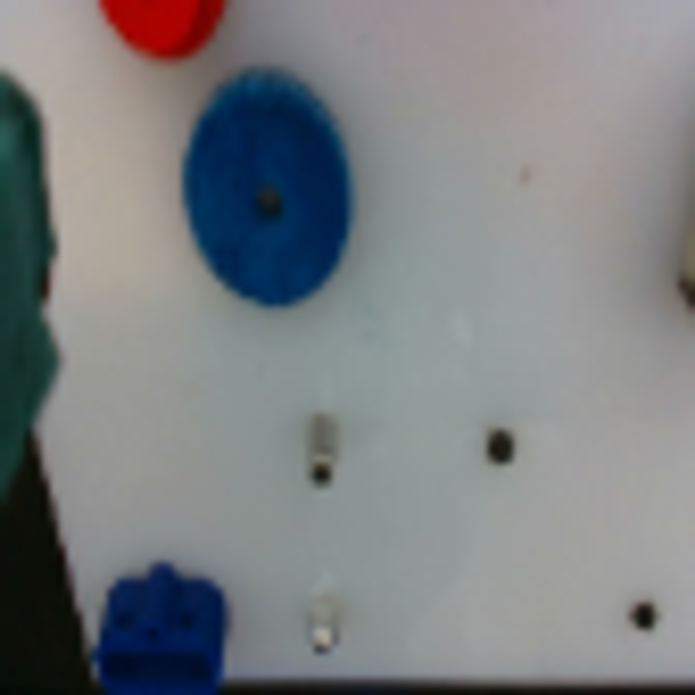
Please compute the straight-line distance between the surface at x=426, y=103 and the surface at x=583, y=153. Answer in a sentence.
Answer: Taking depth into account, the surface at x=426, y=103 and the surface at x=583, y=153 are 90 millimeters apart.
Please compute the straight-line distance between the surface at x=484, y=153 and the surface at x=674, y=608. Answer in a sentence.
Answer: Taking depth into account, the surface at x=484, y=153 and the surface at x=674, y=608 are 355 millimeters apart.
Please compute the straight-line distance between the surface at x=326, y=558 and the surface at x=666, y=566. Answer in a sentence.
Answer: Taking depth into account, the surface at x=326, y=558 and the surface at x=666, y=566 are 242 millimeters apart.
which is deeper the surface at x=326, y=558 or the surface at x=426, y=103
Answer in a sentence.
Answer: Depth comparison of the surface at x=326, y=558 and the surface at x=426, y=103: the farther is the surface at x=326, y=558.
